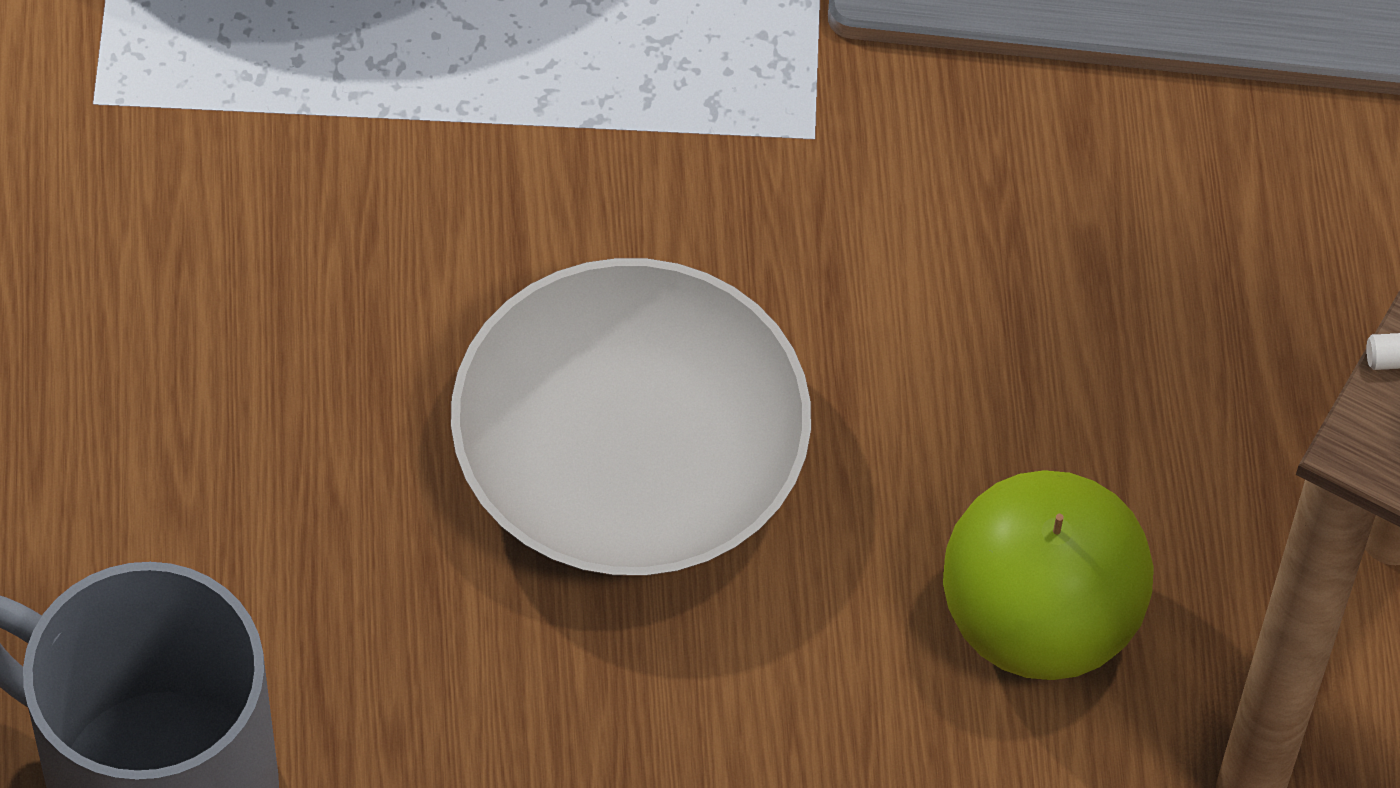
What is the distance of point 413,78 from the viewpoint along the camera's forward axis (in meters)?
1.74

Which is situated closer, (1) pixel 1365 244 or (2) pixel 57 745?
(2) pixel 57 745

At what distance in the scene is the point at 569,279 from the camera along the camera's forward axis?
5.468 feet

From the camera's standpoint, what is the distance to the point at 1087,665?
5.236 feet

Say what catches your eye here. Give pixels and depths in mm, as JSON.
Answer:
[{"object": "bowl", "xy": [631, 416], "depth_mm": 1667}]

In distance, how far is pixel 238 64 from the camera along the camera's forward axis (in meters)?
1.74

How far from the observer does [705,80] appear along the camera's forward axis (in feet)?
5.70

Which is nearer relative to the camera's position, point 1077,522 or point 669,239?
point 1077,522

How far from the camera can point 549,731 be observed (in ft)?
5.29

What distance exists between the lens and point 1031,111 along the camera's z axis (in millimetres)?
1735

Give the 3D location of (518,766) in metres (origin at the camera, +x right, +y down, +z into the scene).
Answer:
(-0.060, 0.124, 1.607)

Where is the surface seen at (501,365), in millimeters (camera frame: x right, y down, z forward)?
(-68, -10, 1661)

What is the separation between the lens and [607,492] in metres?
1.65

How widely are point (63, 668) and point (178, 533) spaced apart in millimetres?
101

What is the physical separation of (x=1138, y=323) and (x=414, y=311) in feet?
0.83

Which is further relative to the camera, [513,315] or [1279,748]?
[513,315]

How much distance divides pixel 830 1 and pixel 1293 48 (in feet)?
0.55

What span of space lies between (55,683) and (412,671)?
130 mm
